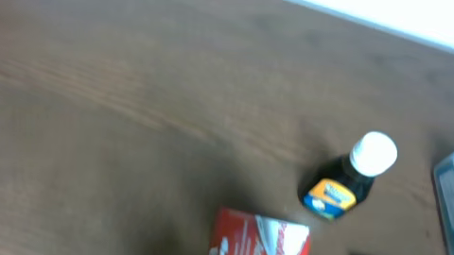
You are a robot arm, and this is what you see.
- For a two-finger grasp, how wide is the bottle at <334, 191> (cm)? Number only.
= 4.2
